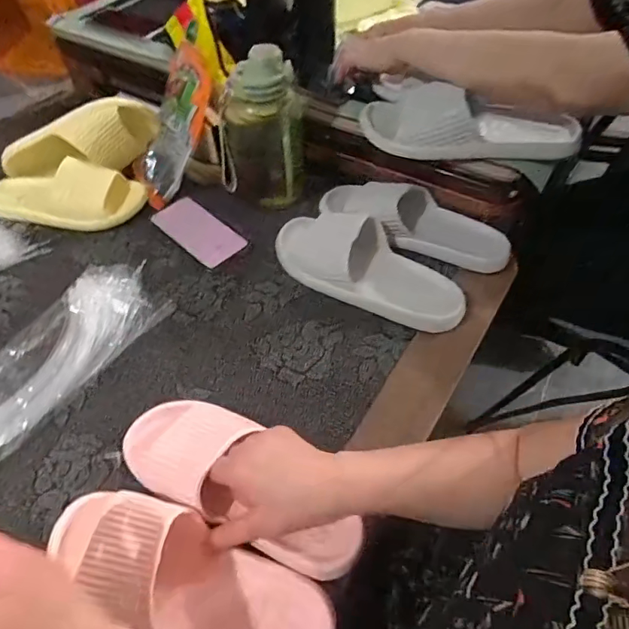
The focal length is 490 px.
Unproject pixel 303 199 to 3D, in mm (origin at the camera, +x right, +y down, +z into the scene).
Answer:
(-18, -184, 794)

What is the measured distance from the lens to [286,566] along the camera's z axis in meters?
0.437

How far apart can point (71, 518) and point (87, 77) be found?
928mm

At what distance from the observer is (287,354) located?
602 mm

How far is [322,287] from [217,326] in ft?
0.476

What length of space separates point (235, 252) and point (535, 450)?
0.453m

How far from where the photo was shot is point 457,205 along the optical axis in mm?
715

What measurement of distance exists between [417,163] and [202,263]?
0.333m

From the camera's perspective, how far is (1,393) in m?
0.558

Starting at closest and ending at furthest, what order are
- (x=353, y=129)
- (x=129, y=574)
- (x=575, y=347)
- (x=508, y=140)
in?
(x=129, y=574) < (x=508, y=140) < (x=353, y=129) < (x=575, y=347)

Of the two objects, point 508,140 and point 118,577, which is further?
point 508,140

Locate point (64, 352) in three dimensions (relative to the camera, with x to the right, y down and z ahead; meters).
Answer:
(-0.296, 0.045, 0.584)

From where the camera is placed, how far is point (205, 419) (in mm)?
509

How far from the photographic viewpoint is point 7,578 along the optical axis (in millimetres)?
300

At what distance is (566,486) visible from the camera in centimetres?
31.6

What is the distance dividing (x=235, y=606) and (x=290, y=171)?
0.584 metres

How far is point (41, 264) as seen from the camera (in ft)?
2.314

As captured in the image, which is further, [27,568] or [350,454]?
[350,454]

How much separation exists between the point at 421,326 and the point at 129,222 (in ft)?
1.545

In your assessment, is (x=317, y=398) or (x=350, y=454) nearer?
(x=350, y=454)

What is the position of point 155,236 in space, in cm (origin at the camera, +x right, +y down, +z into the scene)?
(-23.3, -11.4, 72.5)

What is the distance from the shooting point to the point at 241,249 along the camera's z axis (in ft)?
2.296

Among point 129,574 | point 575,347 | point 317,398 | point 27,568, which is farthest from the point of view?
point 575,347
